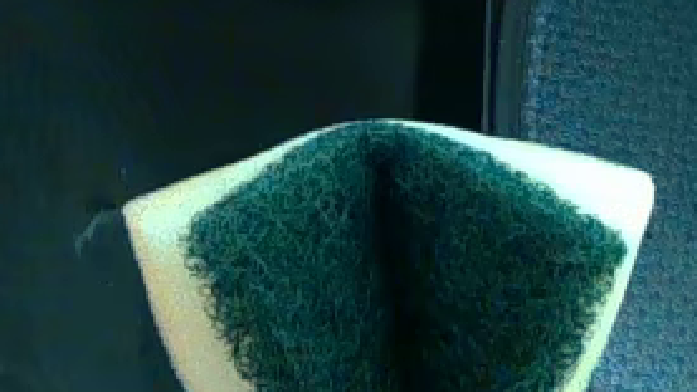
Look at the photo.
In terms of distance from the camera, by what margin does point 111,380 exceed point 257,237? Tell me briefly.
Answer: 14.8 cm more distance.
How far does point 574,116 lie from the point of view of this shot? Tell me briefly.
Answer: Estimated at 23.7 cm.
Give the depth of point 280,310 relative to the camera. Tell me briefly.
Answer: The depth is 7.6 cm.
What is the true 3D distance from point 574,116 to point 111,380? Tell me briefly.
Answer: Approximately 15.0 cm.
How far apart are point 3,353 and point 668,239 in real space, point to point? Tell me briefly.
Answer: About 19.0 cm, straight-line.
Camera distance of point 668,239? Tell me briefly.
Answer: It's about 24.2 cm away.
